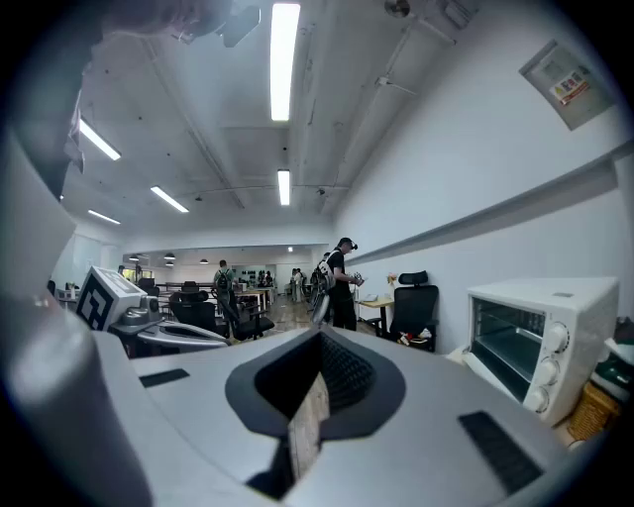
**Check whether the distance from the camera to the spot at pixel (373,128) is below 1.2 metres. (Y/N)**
N

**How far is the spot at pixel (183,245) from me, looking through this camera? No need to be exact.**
352 centimetres

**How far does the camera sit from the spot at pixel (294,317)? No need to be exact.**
399 centimetres

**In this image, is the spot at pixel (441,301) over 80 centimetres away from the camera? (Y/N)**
Y

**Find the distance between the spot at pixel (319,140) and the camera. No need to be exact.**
212 centimetres

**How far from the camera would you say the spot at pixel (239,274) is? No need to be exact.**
507 centimetres

